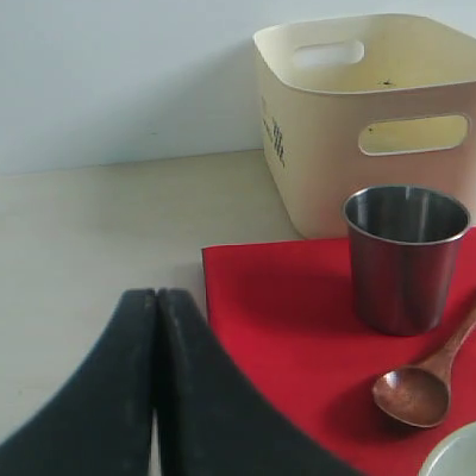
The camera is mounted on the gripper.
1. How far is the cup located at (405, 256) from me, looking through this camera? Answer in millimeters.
The cup located at (405, 256) sits 345 mm from the camera.
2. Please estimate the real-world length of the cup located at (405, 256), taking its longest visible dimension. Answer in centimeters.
Along its longest axis, the cup located at (405, 256) measures 9.6 cm.
